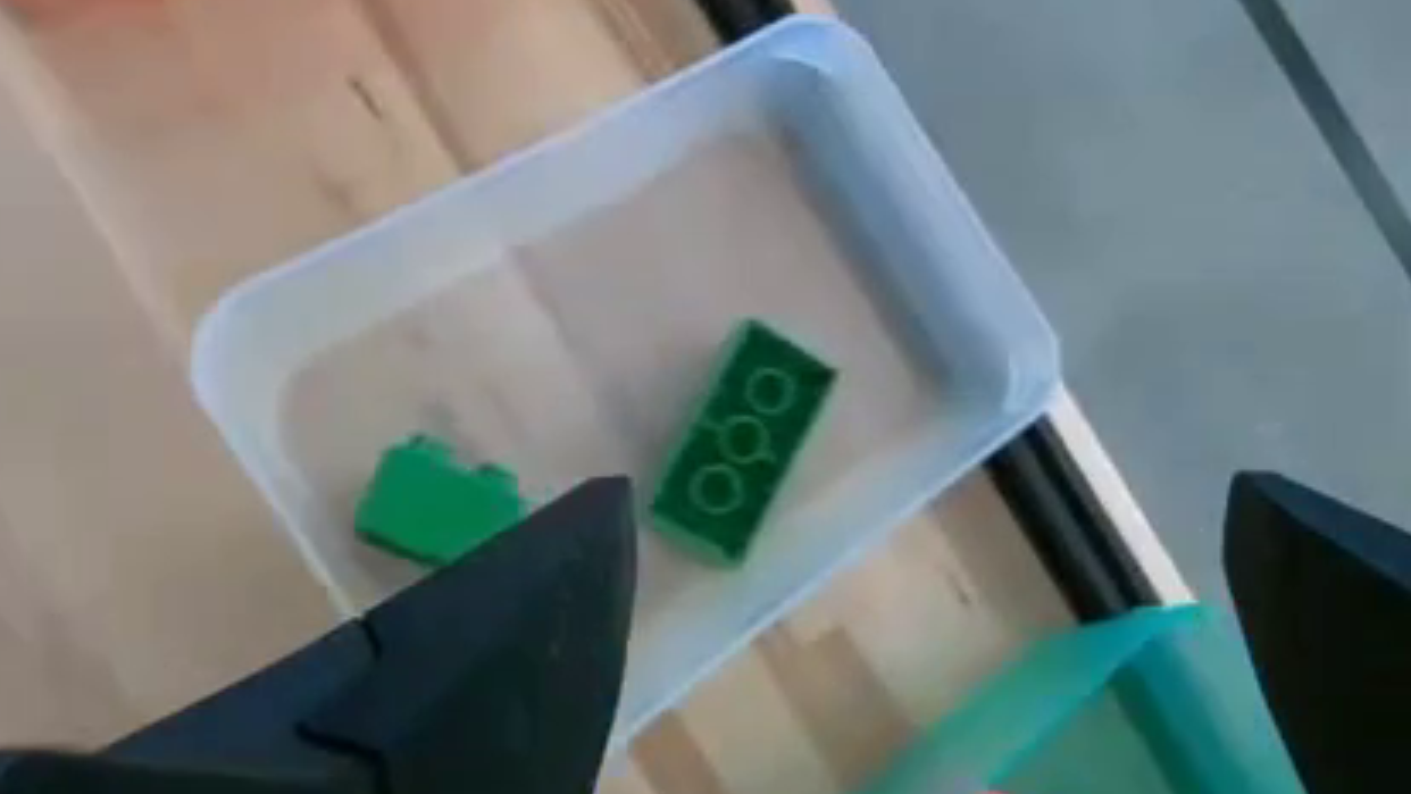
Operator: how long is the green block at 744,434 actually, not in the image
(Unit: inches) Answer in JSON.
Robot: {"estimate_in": 2.6}
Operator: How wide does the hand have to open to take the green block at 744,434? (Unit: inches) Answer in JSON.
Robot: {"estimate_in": 1.2}
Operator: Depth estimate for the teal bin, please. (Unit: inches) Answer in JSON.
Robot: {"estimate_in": 14.2}
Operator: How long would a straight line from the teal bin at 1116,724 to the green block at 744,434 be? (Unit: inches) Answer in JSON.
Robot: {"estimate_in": 6.3}
